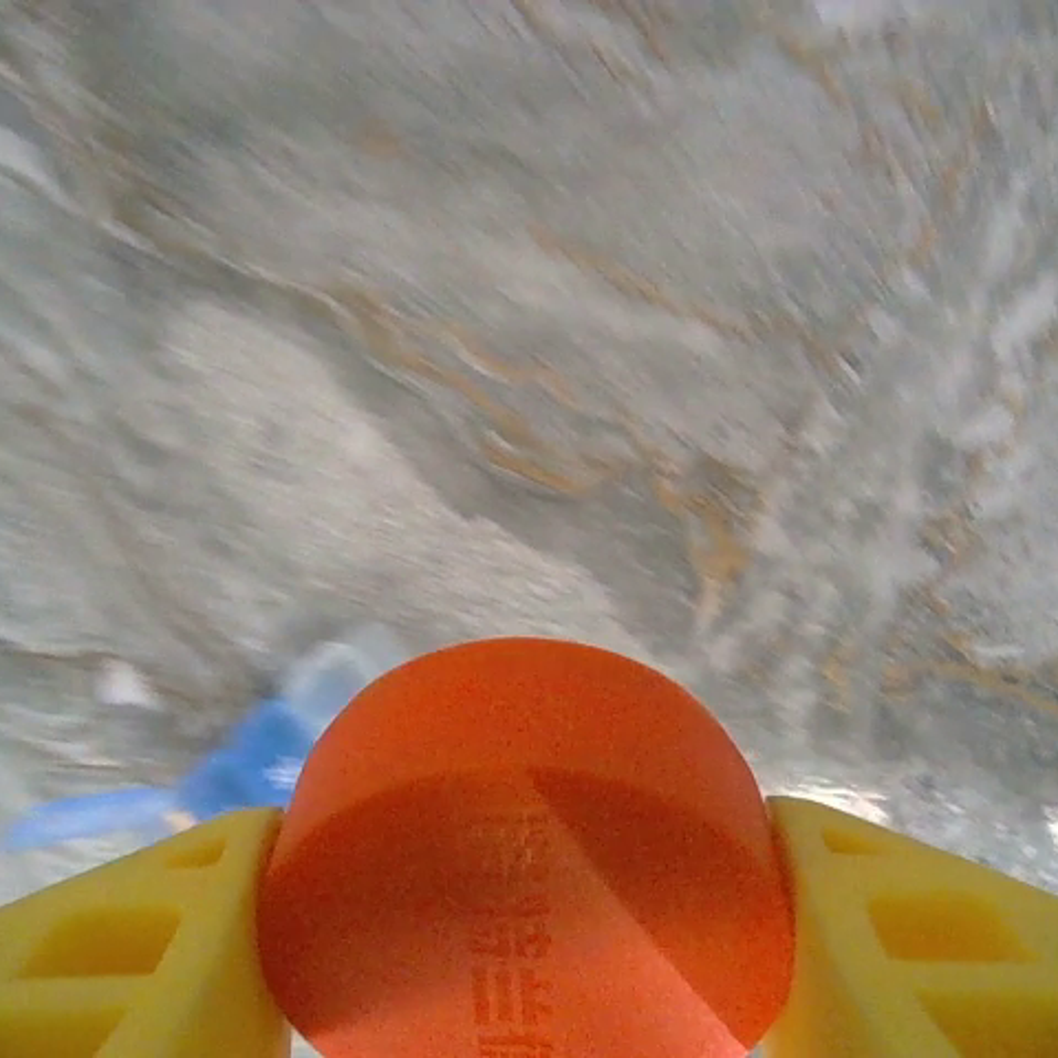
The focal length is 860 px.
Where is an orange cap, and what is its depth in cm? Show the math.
Pixel: (523, 865)
Edges: (274, 848), (772, 848)
Span in pixels = 772 - 274 = 498 px
Real span ~ 4.5 cm
Depth = focal length * real span / span in pixels = 860 * 4.5 / 498 = 7.8 cm
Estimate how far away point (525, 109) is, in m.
0.191
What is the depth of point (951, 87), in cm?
16.4
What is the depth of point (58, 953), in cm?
7.1
